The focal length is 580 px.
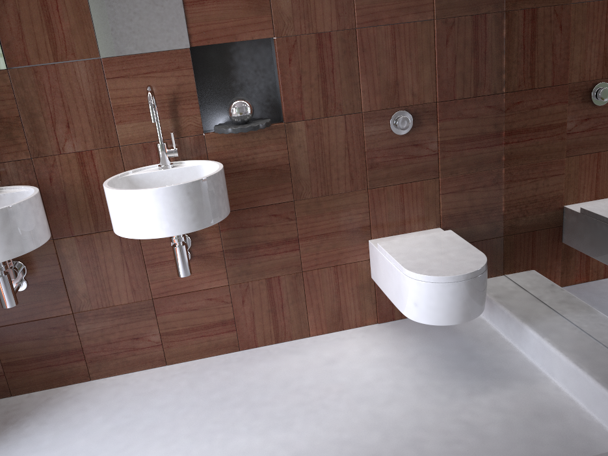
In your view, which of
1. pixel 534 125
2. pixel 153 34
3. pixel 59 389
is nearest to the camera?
pixel 153 34

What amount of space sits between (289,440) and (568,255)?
4.00 feet

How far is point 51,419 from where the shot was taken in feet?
7.19

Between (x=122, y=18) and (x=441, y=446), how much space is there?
180cm

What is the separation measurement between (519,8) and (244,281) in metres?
1.52

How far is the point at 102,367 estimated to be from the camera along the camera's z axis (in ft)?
7.90

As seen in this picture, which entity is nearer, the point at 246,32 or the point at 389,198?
the point at 246,32

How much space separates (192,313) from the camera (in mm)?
2419

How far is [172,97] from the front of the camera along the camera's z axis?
215 centimetres

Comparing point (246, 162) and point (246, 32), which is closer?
point (246, 32)

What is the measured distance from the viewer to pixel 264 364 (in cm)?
239

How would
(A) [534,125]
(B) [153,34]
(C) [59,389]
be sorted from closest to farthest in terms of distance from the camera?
(B) [153,34] → (A) [534,125] → (C) [59,389]

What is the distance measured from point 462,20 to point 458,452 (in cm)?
159

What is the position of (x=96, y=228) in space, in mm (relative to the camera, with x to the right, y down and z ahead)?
(-804, 3, 2235)

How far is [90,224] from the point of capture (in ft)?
7.30

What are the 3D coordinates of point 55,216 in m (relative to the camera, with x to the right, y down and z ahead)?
(-0.94, -0.04, 2.19)

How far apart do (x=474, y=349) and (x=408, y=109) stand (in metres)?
1.01

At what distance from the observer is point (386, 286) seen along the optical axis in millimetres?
2323

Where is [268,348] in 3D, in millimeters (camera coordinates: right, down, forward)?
(-153, 528, 2511)

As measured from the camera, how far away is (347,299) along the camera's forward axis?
2.55 m

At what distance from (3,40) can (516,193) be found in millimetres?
2039

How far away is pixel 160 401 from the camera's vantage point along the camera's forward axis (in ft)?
7.29

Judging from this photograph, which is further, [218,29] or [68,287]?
[68,287]
